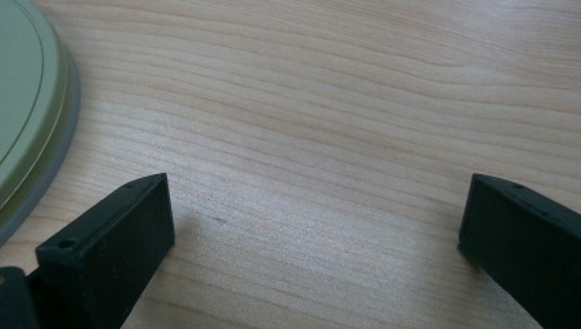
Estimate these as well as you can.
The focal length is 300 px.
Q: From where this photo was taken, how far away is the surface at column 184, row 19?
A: The camera is separated from the surface at column 184, row 19 by 5.5 inches.
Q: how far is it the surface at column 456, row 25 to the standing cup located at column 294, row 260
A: The camera can't see the standing cup from here.
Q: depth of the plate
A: From where the picture was taken, the plate is about 4.2 inches away.
